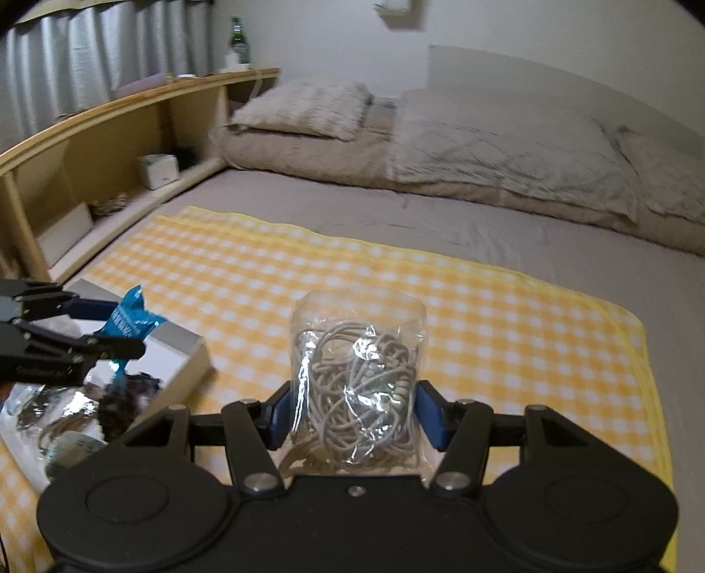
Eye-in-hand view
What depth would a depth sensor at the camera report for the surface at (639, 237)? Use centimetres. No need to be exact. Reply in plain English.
The camera sees the surface at (639, 237) at a depth of 64 cm.
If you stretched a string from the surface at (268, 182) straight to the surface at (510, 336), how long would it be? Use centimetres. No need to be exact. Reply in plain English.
A string stretched from the surface at (268, 182) to the surface at (510, 336) would measure 70 cm.
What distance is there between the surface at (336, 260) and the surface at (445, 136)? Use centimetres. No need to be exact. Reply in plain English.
Measured in 3D, the distance from the surface at (336, 260) to the surface at (445, 136) is 47 cm.
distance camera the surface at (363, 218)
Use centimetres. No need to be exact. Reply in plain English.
The z-distance from the camera to the surface at (363, 218) is 66 cm.
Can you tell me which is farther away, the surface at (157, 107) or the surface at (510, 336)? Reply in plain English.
Between the surface at (157, 107) and the surface at (510, 336), the greater distance from the camera belongs to the surface at (157, 107).
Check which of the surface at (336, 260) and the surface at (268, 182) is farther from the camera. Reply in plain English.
Of the surface at (336, 260) and the surface at (268, 182), the one farther from the camera is the surface at (268, 182).
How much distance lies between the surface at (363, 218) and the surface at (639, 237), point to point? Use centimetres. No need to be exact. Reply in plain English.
The distance of the surface at (363, 218) from the surface at (639, 237) is about 75 cm.
